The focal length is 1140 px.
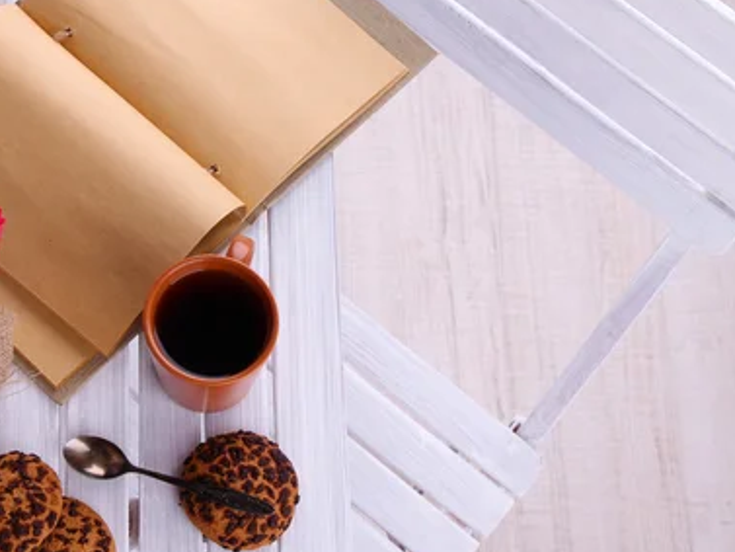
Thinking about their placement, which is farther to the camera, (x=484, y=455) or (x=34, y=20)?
(x=484, y=455)

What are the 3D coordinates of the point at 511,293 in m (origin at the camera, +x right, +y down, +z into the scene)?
(0.22, 0.03, 1.74)

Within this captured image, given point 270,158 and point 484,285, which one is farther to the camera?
point 484,285

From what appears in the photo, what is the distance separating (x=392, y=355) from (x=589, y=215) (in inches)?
27.8

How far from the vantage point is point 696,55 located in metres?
0.88

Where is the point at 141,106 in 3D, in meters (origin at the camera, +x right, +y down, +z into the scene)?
(-0.18, -0.13, 0.89)

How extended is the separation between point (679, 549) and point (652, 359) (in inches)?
11.1

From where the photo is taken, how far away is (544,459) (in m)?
1.68

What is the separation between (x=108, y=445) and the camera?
0.82 m

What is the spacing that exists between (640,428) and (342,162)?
0.60 m

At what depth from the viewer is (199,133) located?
88cm

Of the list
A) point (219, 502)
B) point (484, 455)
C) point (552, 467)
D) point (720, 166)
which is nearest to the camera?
point (219, 502)

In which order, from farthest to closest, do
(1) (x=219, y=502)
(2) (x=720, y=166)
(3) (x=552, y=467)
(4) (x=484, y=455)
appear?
(3) (x=552, y=467) → (4) (x=484, y=455) → (2) (x=720, y=166) → (1) (x=219, y=502)

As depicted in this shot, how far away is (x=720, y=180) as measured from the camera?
0.95 metres

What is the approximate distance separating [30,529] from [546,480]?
1053 millimetres

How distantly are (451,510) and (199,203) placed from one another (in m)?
0.46

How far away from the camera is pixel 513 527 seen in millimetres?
1652

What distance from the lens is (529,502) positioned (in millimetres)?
1663

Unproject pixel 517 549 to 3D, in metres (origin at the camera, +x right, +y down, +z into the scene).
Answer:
(0.22, 0.40, 1.64)

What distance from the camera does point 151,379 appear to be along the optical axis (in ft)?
2.80

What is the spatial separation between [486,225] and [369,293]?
21 cm

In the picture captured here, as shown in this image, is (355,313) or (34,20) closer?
(34,20)

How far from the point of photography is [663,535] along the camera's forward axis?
1.67m
